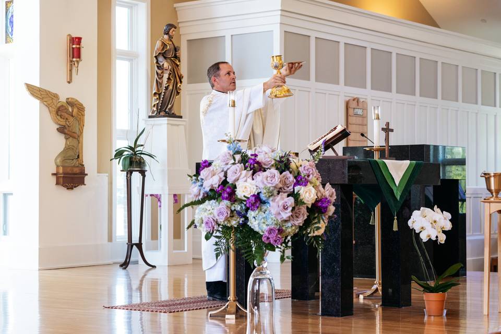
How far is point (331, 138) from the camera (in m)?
9.041
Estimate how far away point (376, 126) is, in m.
9.077
